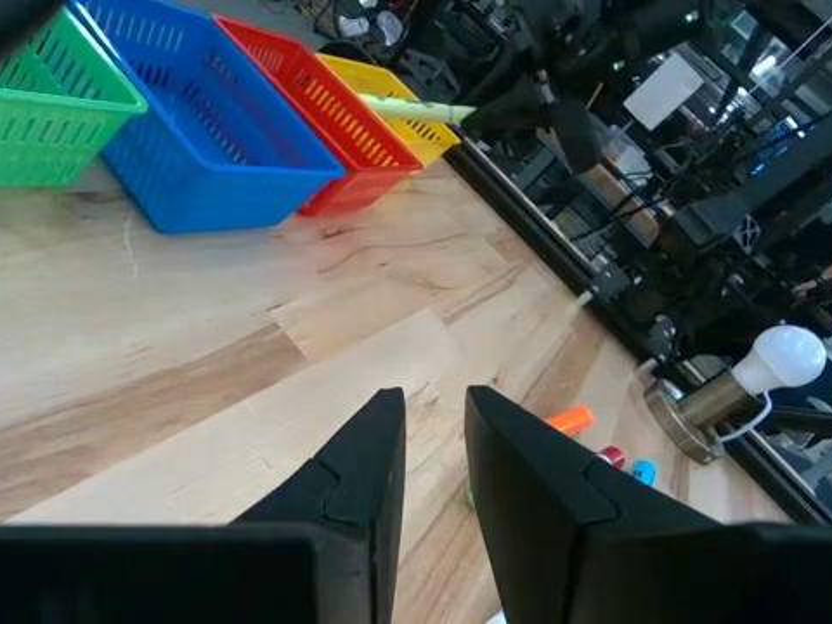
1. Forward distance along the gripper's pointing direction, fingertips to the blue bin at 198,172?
About 16.0 centimetres.
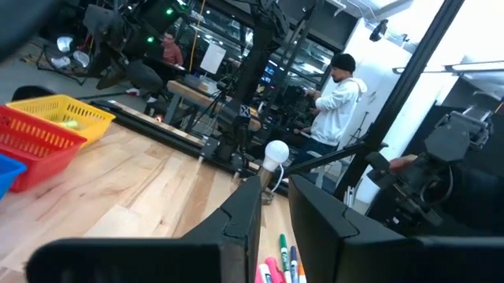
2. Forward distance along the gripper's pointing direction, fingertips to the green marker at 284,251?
About 26.3 centimetres.
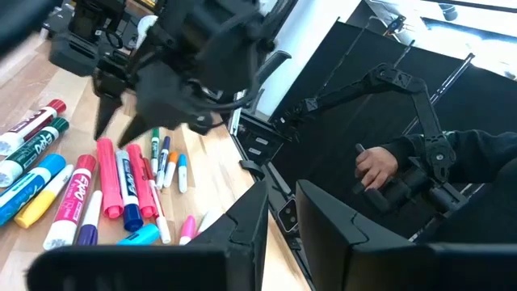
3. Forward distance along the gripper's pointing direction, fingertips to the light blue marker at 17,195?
About 8.6 centimetres.
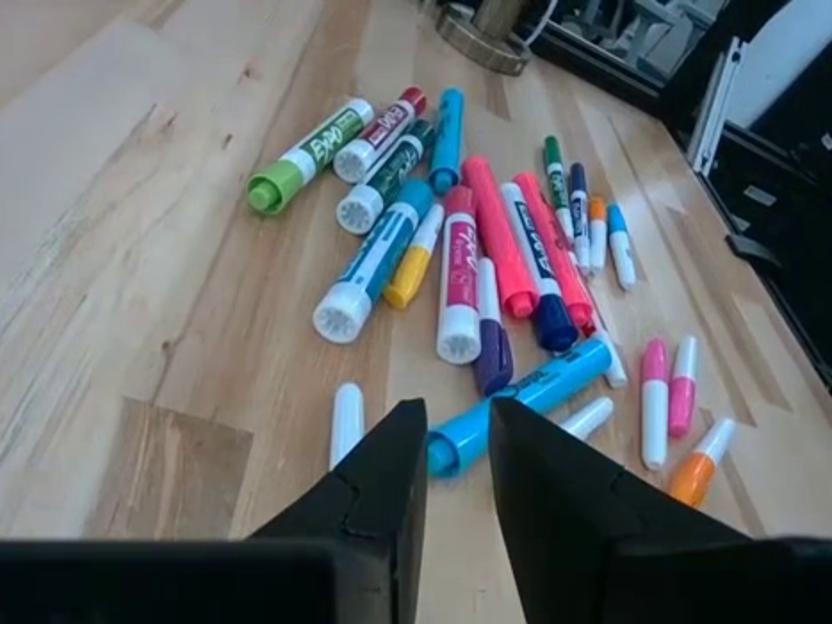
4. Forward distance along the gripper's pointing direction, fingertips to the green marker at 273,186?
About 16.0 centimetres.
